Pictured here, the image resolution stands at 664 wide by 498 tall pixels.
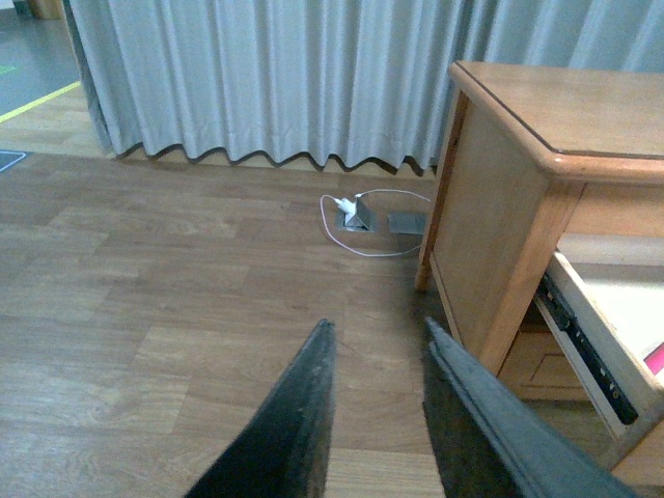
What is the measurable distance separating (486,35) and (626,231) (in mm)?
1098

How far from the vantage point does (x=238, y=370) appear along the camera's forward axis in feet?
2.682

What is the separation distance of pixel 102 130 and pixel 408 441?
58.11 inches

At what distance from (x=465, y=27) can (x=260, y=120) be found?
0.749 metres

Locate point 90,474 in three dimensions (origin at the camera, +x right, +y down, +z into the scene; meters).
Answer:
(-0.373, 0.340, 0.634)

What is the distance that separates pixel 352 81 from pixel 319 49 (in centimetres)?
15.2

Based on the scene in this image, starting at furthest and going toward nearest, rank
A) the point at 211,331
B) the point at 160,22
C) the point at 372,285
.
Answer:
1. the point at 160,22
2. the point at 372,285
3. the point at 211,331

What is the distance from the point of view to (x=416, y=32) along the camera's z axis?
1319 mm

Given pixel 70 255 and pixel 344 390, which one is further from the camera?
pixel 70 255

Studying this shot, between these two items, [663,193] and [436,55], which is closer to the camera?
[663,193]

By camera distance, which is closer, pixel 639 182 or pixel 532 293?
pixel 639 182

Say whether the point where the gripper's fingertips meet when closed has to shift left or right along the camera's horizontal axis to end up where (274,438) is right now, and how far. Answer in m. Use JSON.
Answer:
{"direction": "left", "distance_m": 0.019}

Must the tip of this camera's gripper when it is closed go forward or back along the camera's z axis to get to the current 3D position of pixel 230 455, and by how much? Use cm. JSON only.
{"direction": "back", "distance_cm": 4.2}

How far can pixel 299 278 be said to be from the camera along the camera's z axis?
1.061m

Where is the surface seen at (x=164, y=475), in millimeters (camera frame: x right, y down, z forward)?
(-261, 344, 639)

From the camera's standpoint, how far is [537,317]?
0.534 metres

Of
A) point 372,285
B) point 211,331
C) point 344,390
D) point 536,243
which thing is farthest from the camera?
point 372,285

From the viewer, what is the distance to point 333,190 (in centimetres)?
147.4

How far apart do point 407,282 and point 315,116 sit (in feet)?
2.484

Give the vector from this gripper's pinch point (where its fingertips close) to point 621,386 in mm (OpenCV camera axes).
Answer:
(249, 99, 265)

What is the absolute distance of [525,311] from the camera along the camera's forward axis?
0.526m

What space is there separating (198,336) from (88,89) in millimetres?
1049

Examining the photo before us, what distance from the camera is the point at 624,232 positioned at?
1.482ft

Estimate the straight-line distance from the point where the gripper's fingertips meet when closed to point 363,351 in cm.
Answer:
79.5

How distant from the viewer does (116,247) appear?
1.127 meters

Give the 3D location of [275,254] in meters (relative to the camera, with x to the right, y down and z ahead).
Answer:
(-0.155, -0.001, 1.140)

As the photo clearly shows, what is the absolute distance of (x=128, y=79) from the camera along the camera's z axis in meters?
1.349
